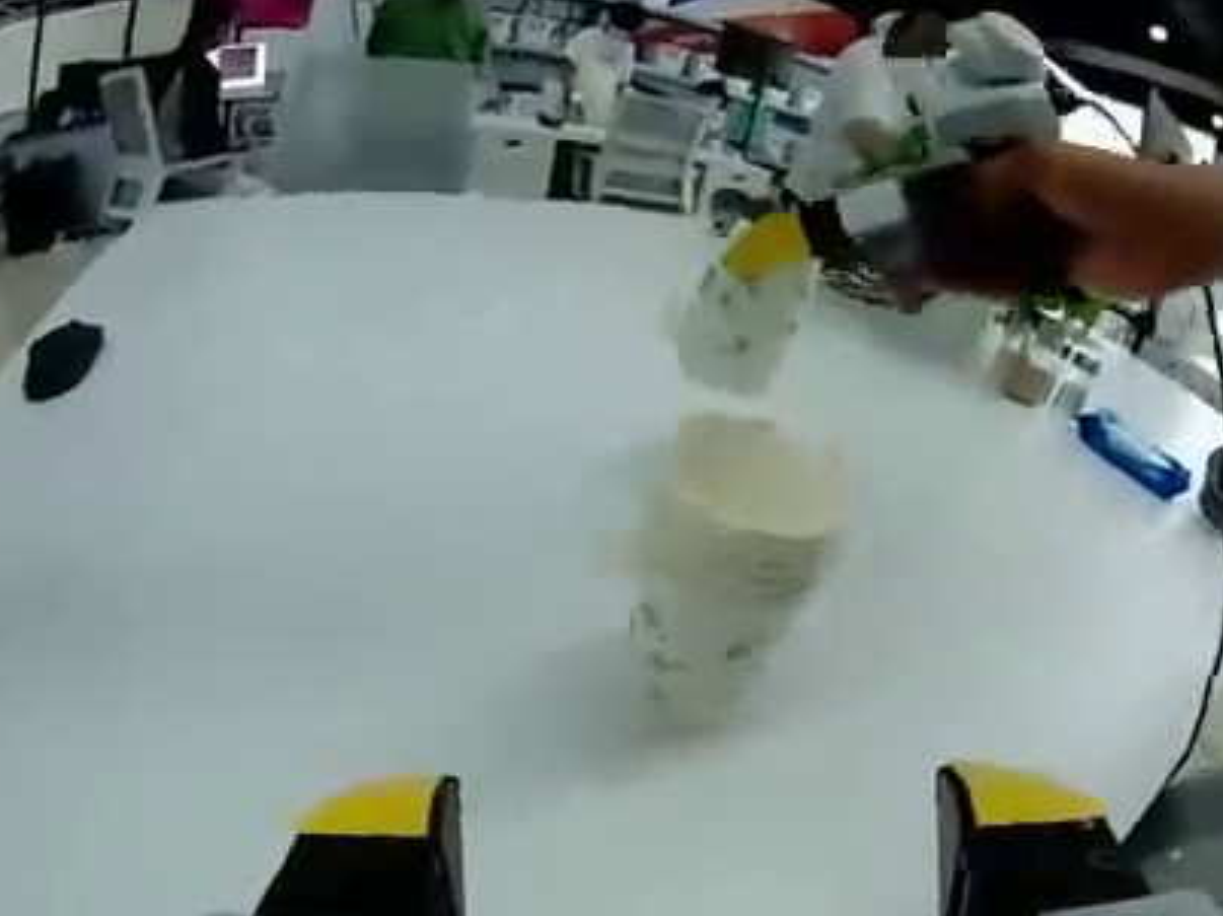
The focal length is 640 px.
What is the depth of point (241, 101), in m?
1.80
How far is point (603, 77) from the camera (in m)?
3.31
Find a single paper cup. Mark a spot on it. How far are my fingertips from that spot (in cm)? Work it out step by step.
Where the fingertips would meet: pixel (682, 724), depth ≈ 12.4 cm
Single paper cup: pixel (746, 311), depth ≈ 33.2 cm
Forward = object depth - fingertip depth = 33.2 - 12.4 = 20.8 cm
Right of the fingertips ≈ 3.0 cm
Down from the fingertips ≈ -13.8 cm
Distance = √(forward² + right² + down²) = √(20.8² + 3.0² + (-13.8)²) = 25.1 cm
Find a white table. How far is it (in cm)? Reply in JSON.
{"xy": [287, 515], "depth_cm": 29.6}
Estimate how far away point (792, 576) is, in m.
0.20
